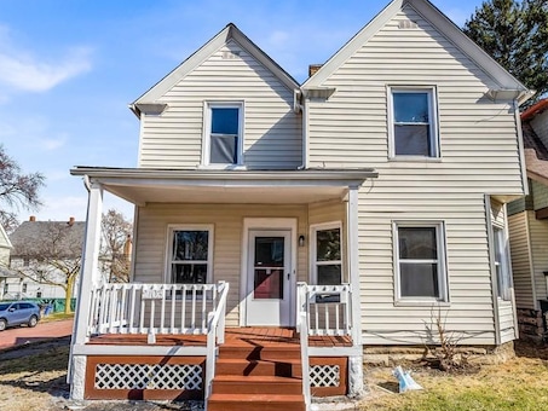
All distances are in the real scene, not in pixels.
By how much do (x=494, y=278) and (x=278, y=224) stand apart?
4.65 metres

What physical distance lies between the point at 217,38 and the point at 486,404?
945cm

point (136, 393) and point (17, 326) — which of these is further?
point (17, 326)

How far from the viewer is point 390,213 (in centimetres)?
781

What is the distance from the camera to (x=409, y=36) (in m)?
8.62

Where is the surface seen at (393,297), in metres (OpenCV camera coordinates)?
(2.44, 1.88, 7.46)

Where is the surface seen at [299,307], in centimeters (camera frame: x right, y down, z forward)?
(41, 160, 582)

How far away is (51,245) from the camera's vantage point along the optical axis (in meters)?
31.5

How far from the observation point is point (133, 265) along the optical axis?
335 inches

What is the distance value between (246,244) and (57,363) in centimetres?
511

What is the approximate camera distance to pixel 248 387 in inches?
204

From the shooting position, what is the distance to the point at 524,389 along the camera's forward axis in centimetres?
573

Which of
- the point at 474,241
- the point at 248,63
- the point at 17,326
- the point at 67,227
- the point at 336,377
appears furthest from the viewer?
the point at 67,227

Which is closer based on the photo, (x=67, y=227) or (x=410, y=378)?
(x=410, y=378)

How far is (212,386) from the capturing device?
527 cm

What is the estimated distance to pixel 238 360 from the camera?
570 centimetres

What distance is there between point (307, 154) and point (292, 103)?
1793 millimetres

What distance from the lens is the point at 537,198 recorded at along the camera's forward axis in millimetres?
10115

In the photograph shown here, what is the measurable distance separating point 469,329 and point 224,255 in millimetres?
5375

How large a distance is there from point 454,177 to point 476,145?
90 centimetres

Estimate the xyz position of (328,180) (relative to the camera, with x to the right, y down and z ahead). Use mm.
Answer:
(958, -424, 6516)

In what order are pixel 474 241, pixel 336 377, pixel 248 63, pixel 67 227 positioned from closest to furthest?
pixel 336 377
pixel 474 241
pixel 248 63
pixel 67 227

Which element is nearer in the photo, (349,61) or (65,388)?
(65,388)
